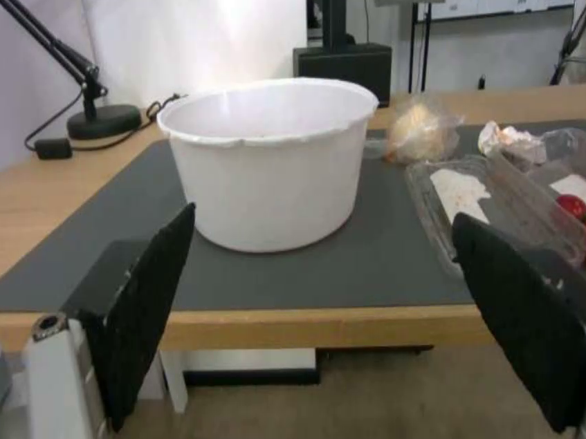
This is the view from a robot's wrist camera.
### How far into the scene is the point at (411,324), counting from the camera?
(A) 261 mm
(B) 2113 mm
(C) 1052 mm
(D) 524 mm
(A)

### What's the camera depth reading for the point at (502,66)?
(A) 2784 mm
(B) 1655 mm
(A)

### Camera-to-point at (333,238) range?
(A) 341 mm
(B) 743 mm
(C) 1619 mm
(A)

